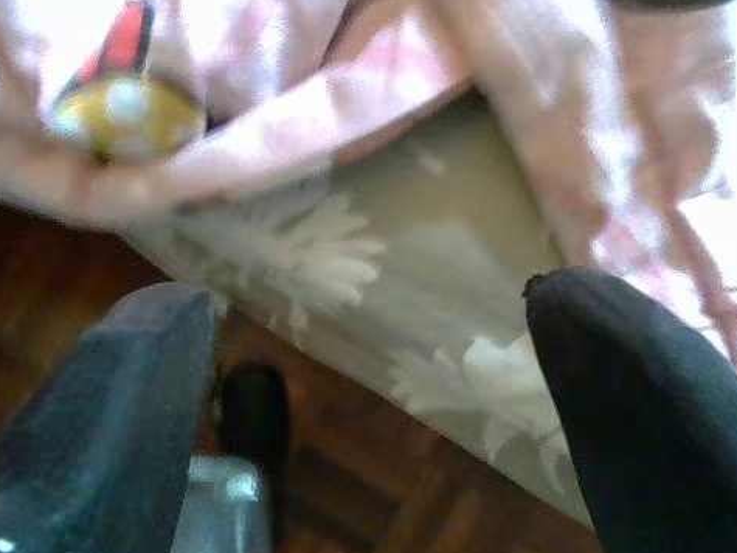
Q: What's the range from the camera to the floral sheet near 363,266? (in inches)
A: 10.6 in
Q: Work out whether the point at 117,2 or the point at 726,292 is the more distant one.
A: the point at 726,292
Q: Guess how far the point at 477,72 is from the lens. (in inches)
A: 8.2 in
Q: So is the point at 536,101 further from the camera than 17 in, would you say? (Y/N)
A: N
